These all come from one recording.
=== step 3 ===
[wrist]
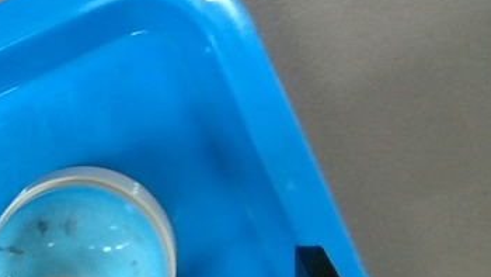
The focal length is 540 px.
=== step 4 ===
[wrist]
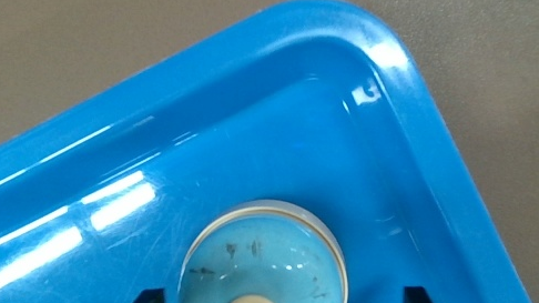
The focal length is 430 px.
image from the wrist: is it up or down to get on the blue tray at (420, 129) up
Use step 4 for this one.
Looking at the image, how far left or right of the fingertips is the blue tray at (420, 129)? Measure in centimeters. right 4.7cm
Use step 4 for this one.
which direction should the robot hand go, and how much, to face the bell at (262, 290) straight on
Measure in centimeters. left 0.5cm, up 1.6cm
